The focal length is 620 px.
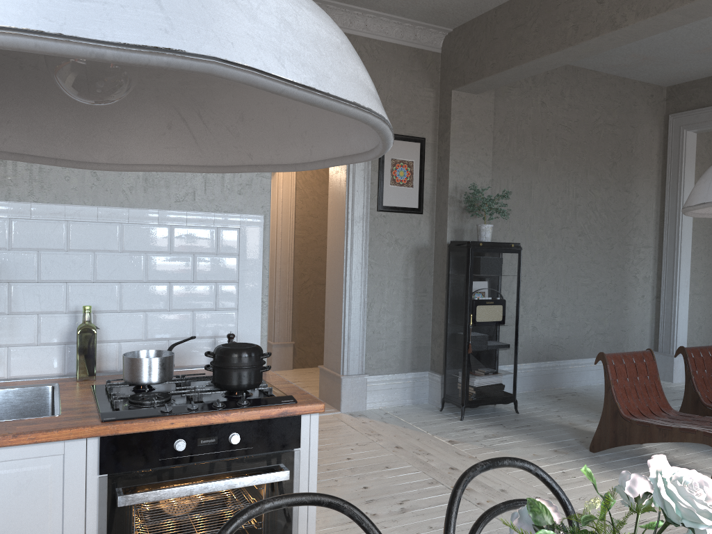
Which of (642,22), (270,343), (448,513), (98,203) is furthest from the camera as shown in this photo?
(270,343)

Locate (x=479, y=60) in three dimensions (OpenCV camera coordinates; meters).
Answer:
(0.79, -1.68, 5.00)

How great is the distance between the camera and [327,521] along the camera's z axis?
3.11m

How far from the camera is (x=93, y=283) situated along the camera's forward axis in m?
2.42

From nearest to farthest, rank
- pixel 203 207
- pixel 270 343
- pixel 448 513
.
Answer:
pixel 448 513 < pixel 203 207 < pixel 270 343

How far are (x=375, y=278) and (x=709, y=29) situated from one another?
3494 mm

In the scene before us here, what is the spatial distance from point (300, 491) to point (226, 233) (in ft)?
3.72

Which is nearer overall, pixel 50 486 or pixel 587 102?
pixel 50 486

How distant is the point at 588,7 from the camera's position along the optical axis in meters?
3.99

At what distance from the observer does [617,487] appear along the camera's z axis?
2.89ft

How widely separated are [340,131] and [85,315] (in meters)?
2.15

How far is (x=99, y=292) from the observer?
7.95 feet

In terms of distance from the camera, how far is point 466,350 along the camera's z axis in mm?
5013

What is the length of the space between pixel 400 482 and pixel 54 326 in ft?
7.06

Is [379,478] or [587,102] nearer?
[379,478]

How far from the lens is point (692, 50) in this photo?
18.7 feet

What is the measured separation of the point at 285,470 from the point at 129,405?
54cm

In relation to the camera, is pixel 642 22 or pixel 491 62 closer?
pixel 642 22

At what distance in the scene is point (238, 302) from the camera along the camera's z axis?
269 cm

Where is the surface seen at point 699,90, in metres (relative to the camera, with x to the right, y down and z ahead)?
(3.39, -1.89, 6.60)

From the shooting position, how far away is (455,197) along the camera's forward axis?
541 centimetres

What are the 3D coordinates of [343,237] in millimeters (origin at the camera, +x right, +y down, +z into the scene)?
(-331, -248, 5171)

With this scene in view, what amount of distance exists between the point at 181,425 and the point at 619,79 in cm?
620
